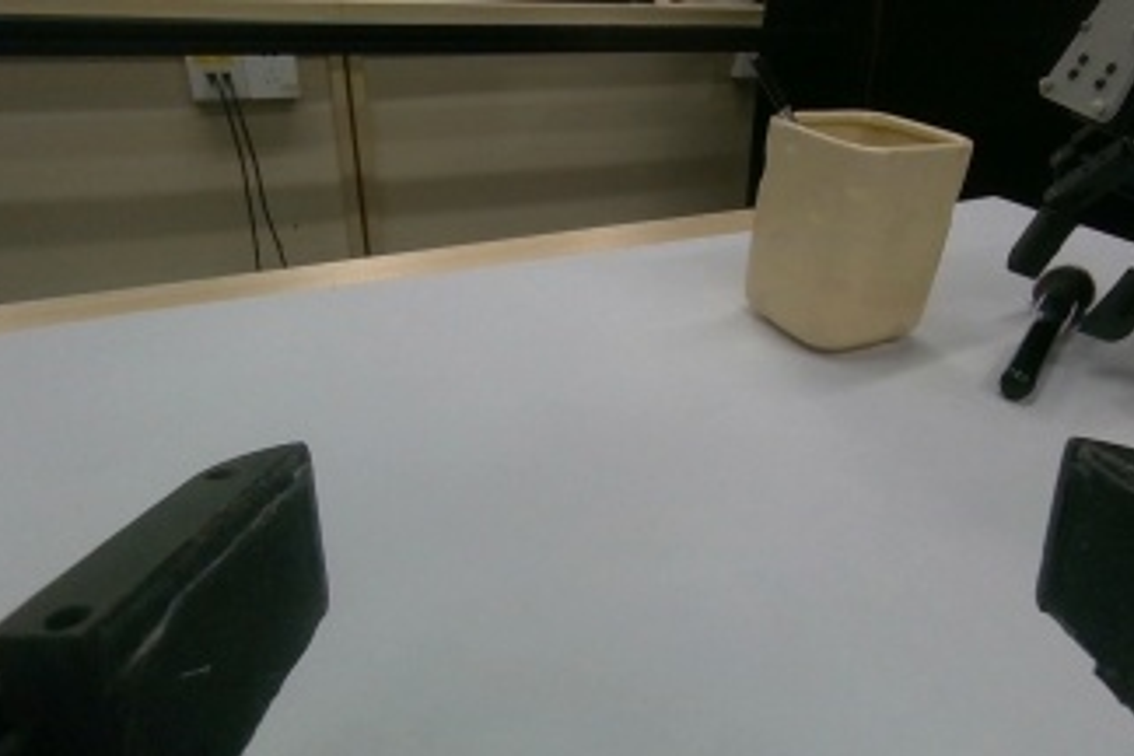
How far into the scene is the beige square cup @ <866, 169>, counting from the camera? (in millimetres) 349 millimetres.
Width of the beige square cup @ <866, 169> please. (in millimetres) It's about 97 millimetres across.
